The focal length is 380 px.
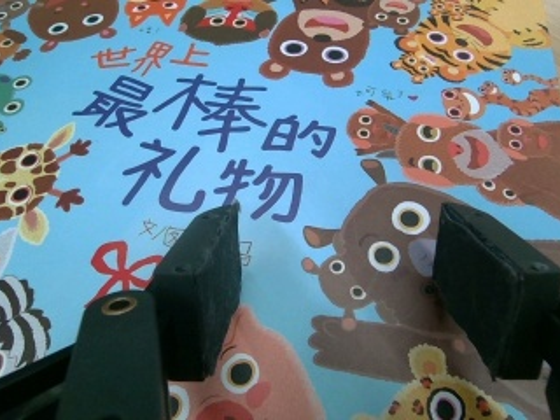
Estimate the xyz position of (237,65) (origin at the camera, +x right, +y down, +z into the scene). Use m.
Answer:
(-0.018, -0.060, 0.160)

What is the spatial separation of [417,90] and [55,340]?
145mm

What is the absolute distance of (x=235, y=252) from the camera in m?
0.092

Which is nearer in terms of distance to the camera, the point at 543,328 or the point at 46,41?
the point at 543,328

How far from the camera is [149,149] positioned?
13.9 cm

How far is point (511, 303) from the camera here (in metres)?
0.062

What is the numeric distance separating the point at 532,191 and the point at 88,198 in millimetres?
145

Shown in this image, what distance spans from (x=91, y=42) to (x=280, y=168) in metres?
0.114

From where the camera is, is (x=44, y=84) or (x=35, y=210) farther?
(x=44, y=84)

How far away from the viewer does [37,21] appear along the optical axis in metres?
0.188

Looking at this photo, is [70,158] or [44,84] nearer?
[70,158]

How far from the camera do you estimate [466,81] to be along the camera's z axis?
0.145 meters

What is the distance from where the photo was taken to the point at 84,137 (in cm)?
14.4

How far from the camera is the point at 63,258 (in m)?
0.118

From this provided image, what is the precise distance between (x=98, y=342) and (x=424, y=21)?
178mm

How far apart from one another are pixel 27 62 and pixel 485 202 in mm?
193

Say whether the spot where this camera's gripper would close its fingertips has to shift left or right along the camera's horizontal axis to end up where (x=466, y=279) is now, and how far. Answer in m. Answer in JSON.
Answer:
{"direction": "right", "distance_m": 0.022}

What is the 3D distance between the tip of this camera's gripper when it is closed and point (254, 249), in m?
0.025

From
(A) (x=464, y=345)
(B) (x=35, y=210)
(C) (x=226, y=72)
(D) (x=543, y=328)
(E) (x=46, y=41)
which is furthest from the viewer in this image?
(E) (x=46, y=41)

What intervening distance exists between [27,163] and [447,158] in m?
0.146

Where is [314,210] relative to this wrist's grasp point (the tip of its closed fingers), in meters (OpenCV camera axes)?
(-0.006, -0.006, 0.008)

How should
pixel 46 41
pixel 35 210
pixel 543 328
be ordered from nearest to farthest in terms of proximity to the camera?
pixel 543 328, pixel 35 210, pixel 46 41

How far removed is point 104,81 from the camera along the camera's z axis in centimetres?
16.1

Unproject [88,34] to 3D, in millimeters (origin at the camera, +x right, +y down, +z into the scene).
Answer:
(-87, -80, 179)

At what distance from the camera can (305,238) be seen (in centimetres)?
11.5

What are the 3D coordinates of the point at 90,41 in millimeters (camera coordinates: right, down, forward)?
(-85, -76, 177)

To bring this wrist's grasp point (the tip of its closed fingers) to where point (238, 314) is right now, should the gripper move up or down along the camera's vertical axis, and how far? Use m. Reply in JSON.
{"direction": "down", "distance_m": 0.022}
